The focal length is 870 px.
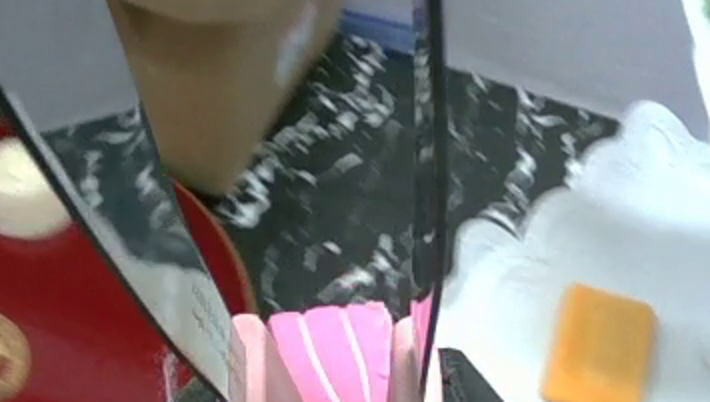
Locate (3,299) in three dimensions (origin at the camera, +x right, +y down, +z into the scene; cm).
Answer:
(-18.6, 5.2, 46.2)

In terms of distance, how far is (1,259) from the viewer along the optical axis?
1.568ft

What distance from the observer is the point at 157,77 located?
45.8cm

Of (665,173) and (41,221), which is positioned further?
(41,221)

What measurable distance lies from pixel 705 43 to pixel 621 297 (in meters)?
0.126

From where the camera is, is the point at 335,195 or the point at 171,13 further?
the point at 335,195

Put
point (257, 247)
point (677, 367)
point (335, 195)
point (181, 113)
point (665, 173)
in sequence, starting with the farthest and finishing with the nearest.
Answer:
point (335, 195) > point (257, 247) > point (181, 113) > point (665, 173) > point (677, 367)

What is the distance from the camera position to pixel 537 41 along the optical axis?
62.5 centimetres

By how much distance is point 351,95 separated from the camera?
0.610 m

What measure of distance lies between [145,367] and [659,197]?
26.8 cm

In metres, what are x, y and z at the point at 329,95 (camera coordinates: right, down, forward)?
(-0.017, -0.072, 0.607)

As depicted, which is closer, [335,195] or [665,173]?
[665,173]

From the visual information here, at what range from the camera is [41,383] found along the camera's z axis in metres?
0.434

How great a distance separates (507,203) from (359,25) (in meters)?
0.186

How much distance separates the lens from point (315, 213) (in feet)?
1.753

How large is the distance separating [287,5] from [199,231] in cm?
13.4

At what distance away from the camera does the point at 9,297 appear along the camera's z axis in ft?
1.520

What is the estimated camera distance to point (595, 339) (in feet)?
1.085

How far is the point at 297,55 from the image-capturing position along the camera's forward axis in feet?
1.836

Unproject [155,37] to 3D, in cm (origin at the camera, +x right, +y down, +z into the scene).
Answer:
(-9.8, -8.0, 43.6)

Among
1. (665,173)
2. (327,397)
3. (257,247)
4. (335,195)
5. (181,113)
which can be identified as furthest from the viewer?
(335,195)

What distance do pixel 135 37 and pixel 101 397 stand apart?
0.180 meters

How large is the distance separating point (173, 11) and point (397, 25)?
0.281m
